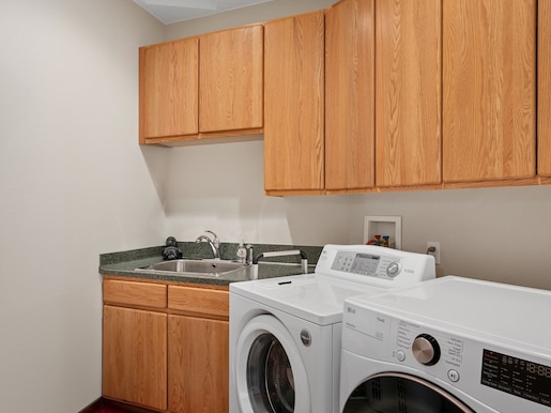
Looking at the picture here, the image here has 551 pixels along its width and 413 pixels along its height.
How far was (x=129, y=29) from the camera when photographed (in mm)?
2399

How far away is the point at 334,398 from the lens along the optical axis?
1.18 m

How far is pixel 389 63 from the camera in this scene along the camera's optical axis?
1.63 m

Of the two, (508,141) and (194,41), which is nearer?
(508,141)

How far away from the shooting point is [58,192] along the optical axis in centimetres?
189

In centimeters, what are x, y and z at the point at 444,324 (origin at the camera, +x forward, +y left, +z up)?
(88, -44, -30)

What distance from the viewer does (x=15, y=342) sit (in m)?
1.67

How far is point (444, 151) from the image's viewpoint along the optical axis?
1.46 m

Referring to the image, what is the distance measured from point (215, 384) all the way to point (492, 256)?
1.57m

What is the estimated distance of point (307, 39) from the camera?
199 cm

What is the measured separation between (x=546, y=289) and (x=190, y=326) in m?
1.75

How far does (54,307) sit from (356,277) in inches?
64.1

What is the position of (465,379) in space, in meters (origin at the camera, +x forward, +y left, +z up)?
(0.79, -0.44, -0.40)

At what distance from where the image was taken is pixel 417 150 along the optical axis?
1536mm

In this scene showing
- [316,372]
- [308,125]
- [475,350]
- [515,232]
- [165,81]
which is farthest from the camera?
[165,81]

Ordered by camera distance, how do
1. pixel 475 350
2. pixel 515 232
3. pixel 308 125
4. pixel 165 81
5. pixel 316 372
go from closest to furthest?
pixel 475 350 < pixel 316 372 < pixel 515 232 < pixel 308 125 < pixel 165 81

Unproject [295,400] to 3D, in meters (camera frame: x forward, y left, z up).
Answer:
(1.27, -0.08, -0.72)

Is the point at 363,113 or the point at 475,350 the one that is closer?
the point at 475,350

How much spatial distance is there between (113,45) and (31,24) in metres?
0.57

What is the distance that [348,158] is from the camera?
1844mm

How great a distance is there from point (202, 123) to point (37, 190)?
1020 millimetres

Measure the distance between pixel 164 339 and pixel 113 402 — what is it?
60 centimetres
